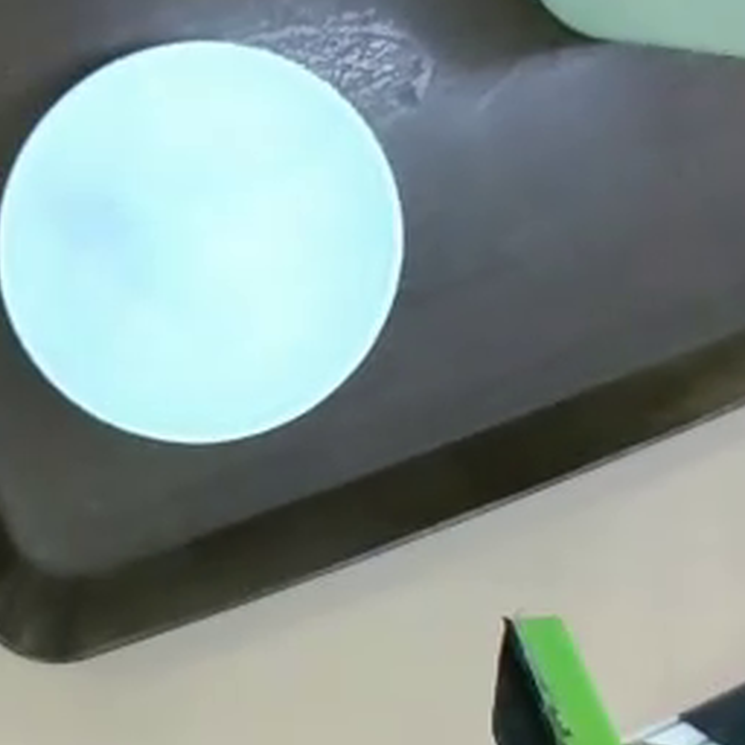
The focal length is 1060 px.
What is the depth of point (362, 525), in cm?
36.9
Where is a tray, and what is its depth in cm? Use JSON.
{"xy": [656, 251], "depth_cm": 37.7}
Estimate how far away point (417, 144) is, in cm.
35.0
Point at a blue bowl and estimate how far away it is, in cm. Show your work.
Location: (202, 240)
Edges: (199, 42), (199, 443)
Span in pixels = 443 − 42 = 401 px
Actual span ≈ 11.5 cm
Distance from the camera = focal length × actual span ÷ span in pixels = 1060 × 11.5 ÷ 401 = 30.4 cm
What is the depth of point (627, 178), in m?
0.367
